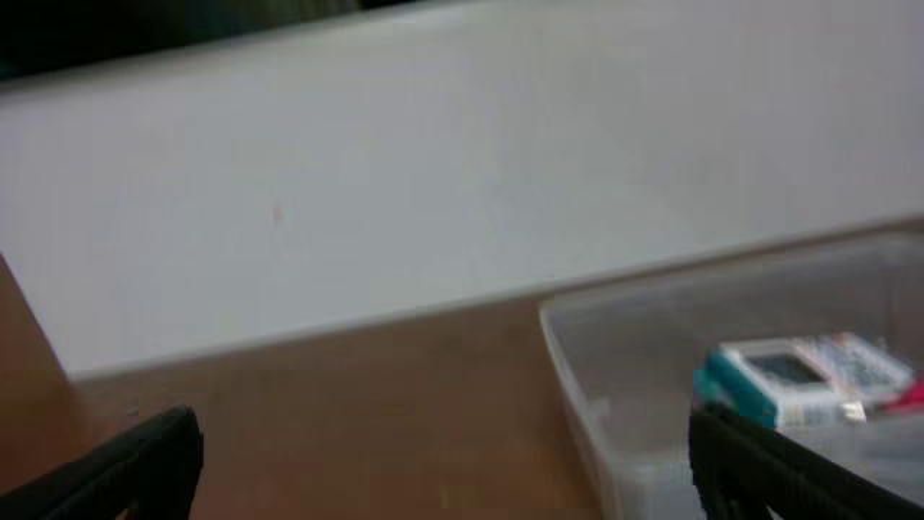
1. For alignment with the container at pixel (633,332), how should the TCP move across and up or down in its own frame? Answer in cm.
Right by 15 cm / down by 16 cm.
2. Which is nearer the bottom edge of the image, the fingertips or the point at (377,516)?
The point at (377,516).
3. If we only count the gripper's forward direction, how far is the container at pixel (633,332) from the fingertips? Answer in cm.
27 cm.
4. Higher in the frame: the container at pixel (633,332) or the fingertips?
The container at pixel (633,332).
